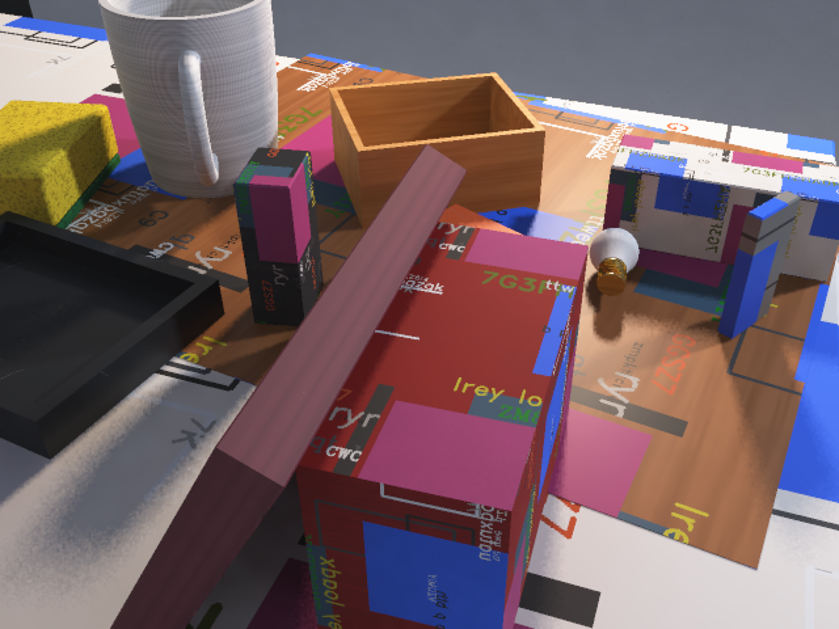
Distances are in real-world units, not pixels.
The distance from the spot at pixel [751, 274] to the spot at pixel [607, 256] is 3 in.
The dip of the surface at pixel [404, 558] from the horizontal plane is 90 degrees.
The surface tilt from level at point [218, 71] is 88 degrees.
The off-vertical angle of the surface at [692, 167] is 90 degrees.
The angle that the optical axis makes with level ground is 37 degrees.
